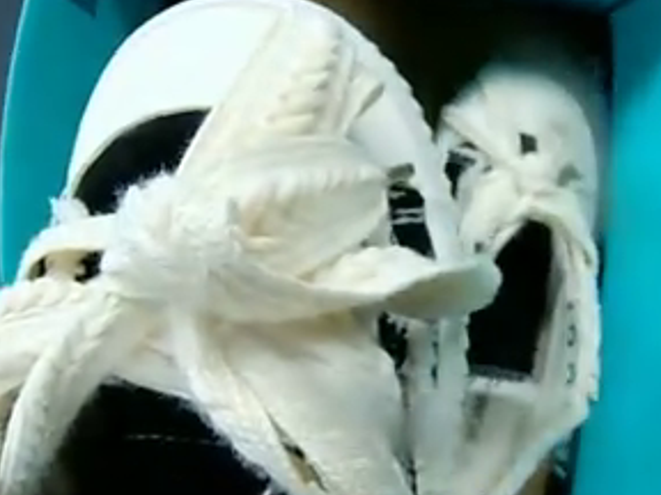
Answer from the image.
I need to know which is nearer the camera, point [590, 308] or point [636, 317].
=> That's point [590, 308].
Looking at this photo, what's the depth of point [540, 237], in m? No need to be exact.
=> Depth: 0.20 metres.
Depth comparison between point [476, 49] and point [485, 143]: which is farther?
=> Point [476, 49], I'd say.
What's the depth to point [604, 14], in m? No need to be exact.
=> I'd estimate 0.25 metres.
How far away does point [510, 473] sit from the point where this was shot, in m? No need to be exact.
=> About 0.22 metres from the camera.
